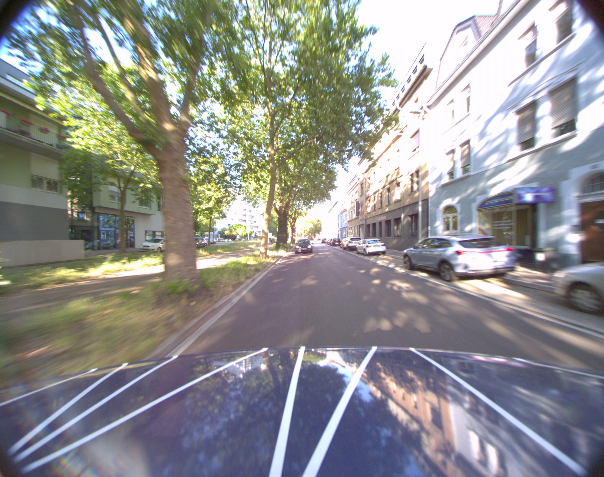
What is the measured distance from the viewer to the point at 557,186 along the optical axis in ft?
26.0

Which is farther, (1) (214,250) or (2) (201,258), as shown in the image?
(1) (214,250)

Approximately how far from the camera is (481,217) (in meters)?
11.6

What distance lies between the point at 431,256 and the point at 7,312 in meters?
11.5

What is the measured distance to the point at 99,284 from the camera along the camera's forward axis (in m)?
6.61

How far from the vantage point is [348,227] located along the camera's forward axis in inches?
1868

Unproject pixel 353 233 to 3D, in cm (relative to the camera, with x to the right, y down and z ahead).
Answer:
(1007, -142, 4214)

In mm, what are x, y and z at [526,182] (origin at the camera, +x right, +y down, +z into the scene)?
(9520, -2485, 9026)

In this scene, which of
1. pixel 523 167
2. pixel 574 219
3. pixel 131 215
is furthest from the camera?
pixel 131 215

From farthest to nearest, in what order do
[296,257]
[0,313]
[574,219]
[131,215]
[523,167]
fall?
[131,215], [296,257], [523,167], [574,219], [0,313]

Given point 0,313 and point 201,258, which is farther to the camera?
point 201,258

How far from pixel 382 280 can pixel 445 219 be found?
1009cm

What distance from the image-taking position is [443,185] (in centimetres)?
1440

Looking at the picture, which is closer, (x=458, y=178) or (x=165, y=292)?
(x=165, y=292)

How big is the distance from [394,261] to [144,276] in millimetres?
13646

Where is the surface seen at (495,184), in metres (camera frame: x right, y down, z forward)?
(9.51, -2.77, 10.49)

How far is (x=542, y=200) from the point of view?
26.2ft

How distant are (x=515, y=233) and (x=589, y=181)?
11.6 feet

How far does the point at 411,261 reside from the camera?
9711 mm

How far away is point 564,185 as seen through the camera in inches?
304

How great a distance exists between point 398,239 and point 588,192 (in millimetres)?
14265

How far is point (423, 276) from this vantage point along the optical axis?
9083 millimetres

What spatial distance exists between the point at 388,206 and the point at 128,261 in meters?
23.4
